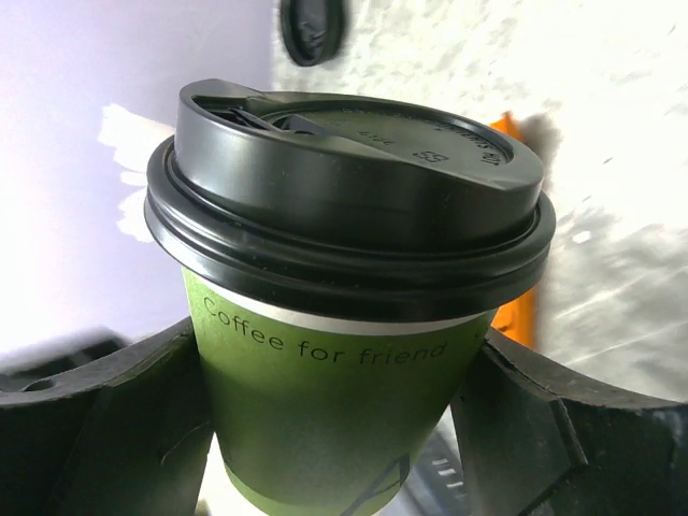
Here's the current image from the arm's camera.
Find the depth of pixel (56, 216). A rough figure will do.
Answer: 62cm
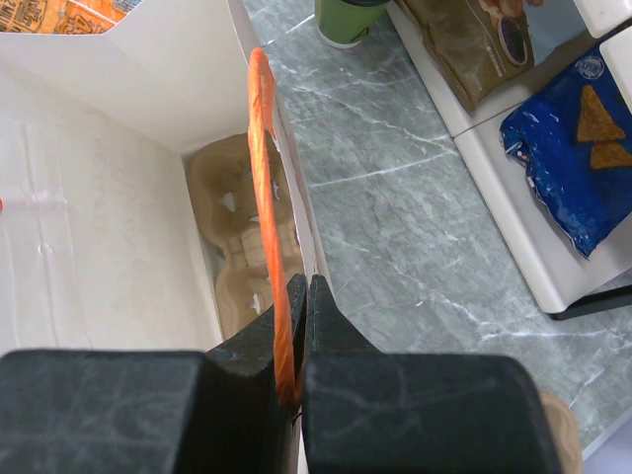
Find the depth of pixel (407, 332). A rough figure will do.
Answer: 44cm
